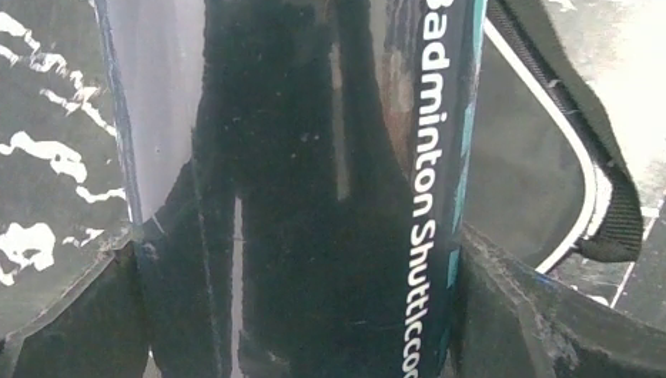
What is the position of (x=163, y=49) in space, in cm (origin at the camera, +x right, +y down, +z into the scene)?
(-2.5, -2.1, 8.9)

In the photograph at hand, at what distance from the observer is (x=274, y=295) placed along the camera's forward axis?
0.340 feet

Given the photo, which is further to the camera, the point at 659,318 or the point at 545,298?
the point at 659,318

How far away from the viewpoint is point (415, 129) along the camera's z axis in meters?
0.095

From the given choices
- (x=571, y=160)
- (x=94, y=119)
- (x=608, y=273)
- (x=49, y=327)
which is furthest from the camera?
(x=94, y=119)

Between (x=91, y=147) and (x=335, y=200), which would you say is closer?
(x=335, y=200)

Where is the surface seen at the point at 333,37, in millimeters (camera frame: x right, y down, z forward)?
(0, -21, 86)

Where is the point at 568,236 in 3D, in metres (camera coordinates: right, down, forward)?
(0.102, 0.020, 0.274)

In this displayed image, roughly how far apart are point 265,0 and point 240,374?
66 millimetres

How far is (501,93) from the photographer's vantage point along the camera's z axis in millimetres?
284

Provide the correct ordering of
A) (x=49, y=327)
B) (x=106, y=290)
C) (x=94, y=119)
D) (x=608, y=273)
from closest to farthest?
(x=49, y=327)
(x=106, y=290)
(x=608, y=273)
(x=94, y=119)

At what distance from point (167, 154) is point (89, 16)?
0.932 ft

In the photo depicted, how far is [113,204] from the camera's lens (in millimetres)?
339

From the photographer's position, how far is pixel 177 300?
4.34 inches

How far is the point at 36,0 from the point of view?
346 mm

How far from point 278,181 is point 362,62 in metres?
0.022

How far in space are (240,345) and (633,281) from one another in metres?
0.245

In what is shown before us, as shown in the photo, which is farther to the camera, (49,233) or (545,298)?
(49,233)

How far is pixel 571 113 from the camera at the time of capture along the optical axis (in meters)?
0.296

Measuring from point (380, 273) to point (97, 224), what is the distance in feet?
0.899

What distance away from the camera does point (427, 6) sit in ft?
0.287

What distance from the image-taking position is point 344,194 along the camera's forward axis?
97 mm

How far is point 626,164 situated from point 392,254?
0.233m
